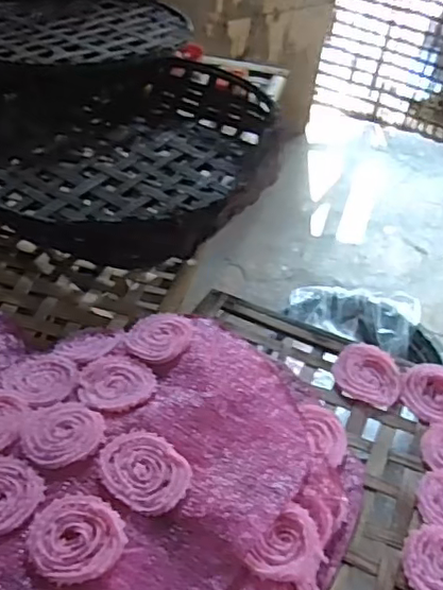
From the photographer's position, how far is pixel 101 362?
62.8 centimetres

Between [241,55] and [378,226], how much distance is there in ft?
2.425

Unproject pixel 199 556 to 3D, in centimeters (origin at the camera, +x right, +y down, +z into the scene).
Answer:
(-1.9, 21.9, 49.5)

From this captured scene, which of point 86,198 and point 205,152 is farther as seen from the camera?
point 205,152

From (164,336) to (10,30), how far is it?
2.329 feet

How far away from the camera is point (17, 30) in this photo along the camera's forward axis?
1.056m

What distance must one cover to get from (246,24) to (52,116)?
1282 millimetres

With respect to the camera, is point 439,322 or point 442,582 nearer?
point 442,582

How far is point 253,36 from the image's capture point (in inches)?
81.76

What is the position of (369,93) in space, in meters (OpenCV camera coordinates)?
(0.584, -0.791, 2.541)

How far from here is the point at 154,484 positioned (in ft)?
1.731

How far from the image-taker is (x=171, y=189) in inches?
34.40

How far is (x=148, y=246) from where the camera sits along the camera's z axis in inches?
29.08

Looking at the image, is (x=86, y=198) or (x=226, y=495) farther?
(x=86, y=198)

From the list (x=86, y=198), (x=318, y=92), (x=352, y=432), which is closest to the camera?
(x=352, y=432)

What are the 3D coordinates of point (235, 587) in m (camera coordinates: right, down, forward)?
(0.011, 0.238, 0.481)

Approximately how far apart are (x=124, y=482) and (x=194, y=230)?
12.91 inches

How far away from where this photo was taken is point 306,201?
2.210 meters

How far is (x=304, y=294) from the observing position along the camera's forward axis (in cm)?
164.7

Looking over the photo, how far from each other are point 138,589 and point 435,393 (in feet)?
1.246

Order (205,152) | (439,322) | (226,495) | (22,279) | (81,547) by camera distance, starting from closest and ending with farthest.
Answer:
1. (81,547)
2. (226,495)
3. (22,279)
4. (205,152)
5. (439,322)

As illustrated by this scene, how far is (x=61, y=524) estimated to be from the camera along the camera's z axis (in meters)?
0.487

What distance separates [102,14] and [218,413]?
2.805 ft
